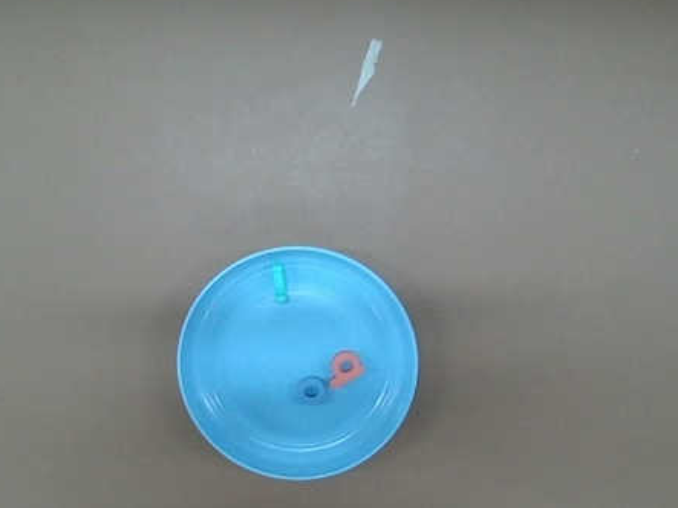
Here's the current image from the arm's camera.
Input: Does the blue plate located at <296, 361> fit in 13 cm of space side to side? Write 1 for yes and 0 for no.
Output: 0
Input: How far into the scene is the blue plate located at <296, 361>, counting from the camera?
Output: 0.507 m
